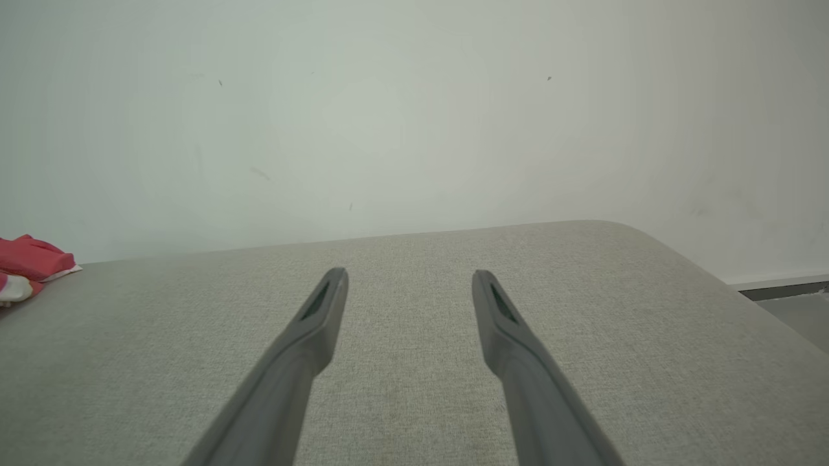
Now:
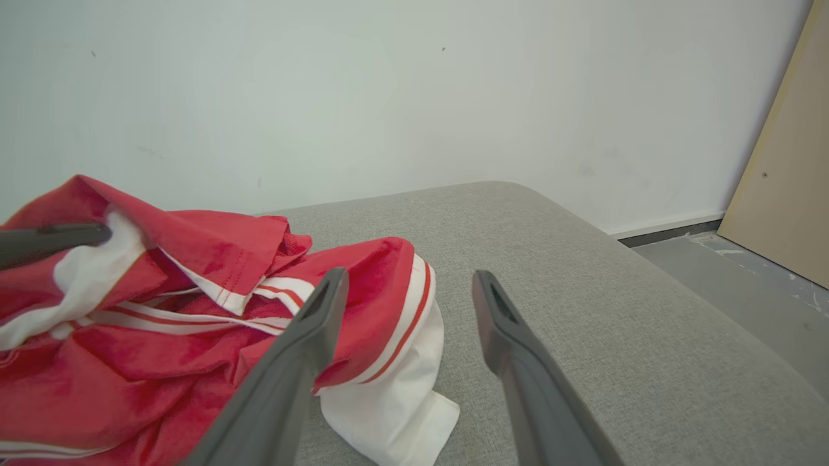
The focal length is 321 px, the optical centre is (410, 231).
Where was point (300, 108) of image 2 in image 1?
[397, 135]
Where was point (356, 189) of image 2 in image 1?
[442, 216]
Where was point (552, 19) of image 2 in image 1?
[675, 43]
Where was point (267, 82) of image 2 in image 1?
[368, 110]
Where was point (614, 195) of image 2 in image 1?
[735, 240]
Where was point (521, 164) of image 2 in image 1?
[625, 199]
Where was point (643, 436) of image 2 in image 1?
out of view
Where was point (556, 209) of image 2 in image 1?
[684, 264]
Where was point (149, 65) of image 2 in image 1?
[265, 93]
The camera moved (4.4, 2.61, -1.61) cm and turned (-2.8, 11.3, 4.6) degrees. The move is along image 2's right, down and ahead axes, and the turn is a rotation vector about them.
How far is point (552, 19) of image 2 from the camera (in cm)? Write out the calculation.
Match in image 1: (675, 43)
Lens distortion: too large to triangulate
Depth by eye ≈ 59.1 cm
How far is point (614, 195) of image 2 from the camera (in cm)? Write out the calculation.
Match in image 1: (735, 240)
Lens distortion: too large to triangulate
Depth by eye ≈ 82.9 cm
